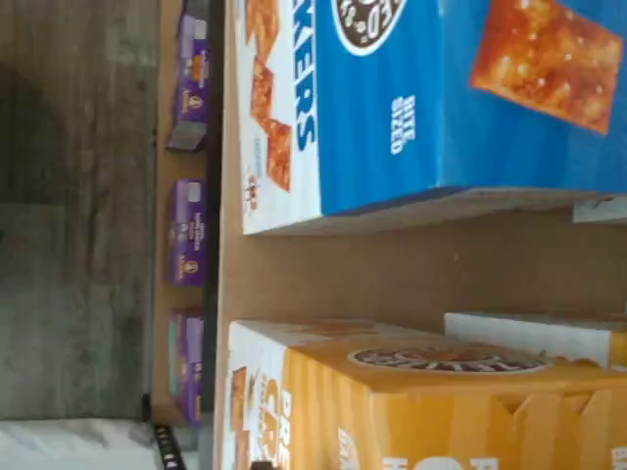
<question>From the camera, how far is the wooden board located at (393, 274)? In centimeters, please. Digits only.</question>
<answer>35.3</answer>
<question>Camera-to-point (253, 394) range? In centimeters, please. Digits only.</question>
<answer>24.4</answer>
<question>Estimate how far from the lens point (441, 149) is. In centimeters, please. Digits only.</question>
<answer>12.7</answer>
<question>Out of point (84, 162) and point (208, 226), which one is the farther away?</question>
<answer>point (84, 162)</answer>
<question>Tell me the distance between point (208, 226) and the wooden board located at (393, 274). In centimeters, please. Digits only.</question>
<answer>11.9</answer>
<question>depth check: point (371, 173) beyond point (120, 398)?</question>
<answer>No.</answer>
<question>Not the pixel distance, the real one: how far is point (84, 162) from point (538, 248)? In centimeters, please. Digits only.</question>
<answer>80.7</answer>
